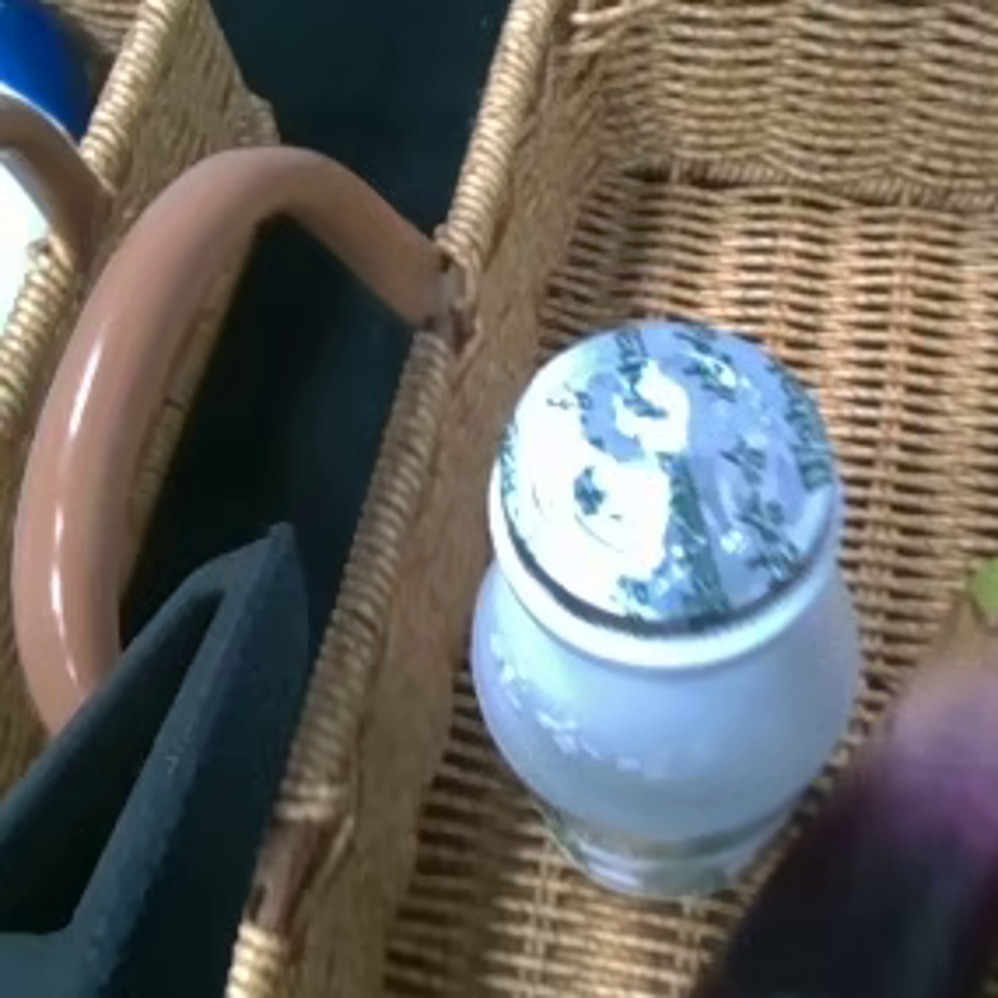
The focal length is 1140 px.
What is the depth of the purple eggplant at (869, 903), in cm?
18.2
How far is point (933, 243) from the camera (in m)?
0.286
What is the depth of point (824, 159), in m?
0.281
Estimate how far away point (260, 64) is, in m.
0.319
